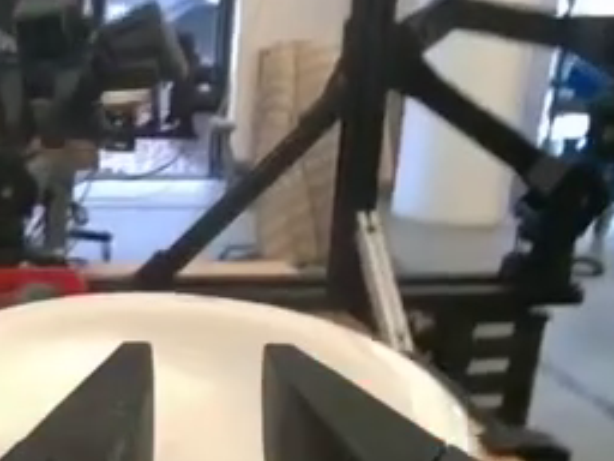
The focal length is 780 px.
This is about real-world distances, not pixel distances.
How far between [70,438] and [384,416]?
1.29 inches

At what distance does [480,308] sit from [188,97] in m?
0.45

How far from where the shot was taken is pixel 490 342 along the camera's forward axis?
0.95 meters

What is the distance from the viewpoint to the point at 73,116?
60.1 centimetres

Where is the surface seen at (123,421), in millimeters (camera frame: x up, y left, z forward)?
(-19, 19, 77)

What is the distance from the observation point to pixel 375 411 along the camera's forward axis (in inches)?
3.35

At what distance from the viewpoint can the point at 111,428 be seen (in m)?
0.07

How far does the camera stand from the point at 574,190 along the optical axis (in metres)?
0.93

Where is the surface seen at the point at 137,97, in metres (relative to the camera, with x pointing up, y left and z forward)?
(0.108, 0.137, 0.617)

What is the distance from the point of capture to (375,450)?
75 millimetres

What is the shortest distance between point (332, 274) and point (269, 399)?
0.73 m

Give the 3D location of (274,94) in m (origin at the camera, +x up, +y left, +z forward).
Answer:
(0.543, 0.140, 3.171)

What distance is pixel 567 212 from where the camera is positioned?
0.93 metres

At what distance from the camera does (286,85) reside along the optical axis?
312.2 centimetres

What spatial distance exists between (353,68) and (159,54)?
241 mm

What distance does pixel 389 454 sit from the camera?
7.4 cm
